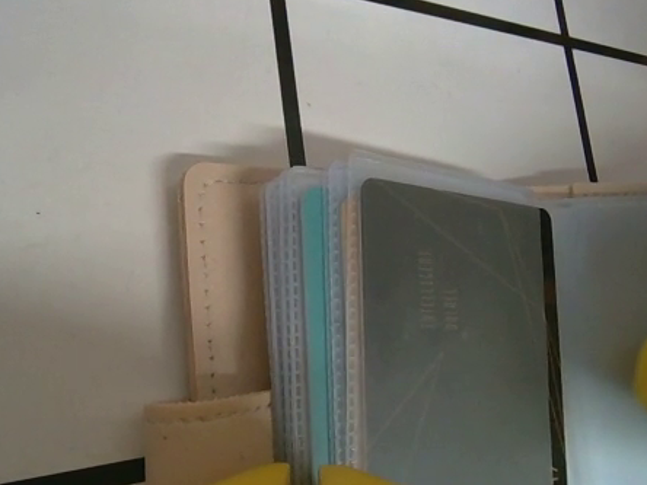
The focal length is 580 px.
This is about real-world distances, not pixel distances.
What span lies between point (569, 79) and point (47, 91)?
14.7 centimetres

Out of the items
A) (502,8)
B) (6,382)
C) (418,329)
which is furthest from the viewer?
(502,8)

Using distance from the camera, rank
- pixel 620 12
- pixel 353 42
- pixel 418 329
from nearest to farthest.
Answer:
pixel 418 329 → pixel 353 42 → pixel 620 12

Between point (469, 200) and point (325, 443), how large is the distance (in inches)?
2.25

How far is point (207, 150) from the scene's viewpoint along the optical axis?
112mm

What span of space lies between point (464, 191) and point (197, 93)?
57 mm

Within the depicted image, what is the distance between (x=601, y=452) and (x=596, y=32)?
0.432 ft

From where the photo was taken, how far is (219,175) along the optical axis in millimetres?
112

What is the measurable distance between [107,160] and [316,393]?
5.5 cm

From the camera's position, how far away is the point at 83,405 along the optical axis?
9.0 centimetres

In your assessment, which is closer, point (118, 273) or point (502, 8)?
point (118, 273)

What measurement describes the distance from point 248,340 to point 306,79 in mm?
59

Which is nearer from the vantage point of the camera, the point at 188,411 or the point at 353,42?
the point at 188,411

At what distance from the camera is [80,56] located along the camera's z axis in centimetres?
10.4

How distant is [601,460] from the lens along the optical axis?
13.3 centimetres

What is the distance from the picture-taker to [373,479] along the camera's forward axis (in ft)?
0.269

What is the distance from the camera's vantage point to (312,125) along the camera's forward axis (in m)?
0.126

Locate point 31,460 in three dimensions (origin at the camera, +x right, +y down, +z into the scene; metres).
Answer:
(-0.045, 0.034, 0.085)

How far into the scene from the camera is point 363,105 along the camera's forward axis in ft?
0.444

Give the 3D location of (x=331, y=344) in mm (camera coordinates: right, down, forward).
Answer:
(1, 17, 98)

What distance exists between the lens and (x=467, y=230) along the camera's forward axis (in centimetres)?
11.8

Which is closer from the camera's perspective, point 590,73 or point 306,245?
point 306,245

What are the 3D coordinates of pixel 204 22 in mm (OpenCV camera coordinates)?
(-24, -44, 118)
